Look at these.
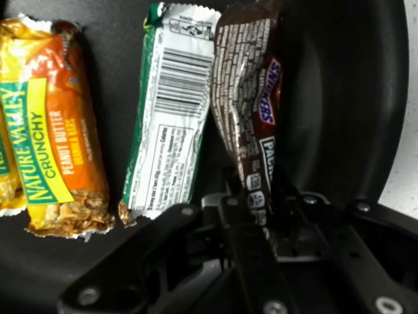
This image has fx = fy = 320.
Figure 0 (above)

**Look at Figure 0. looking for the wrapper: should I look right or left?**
left

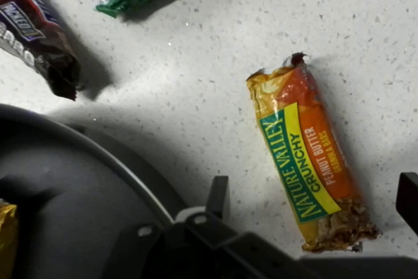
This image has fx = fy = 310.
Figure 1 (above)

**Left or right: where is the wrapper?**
right

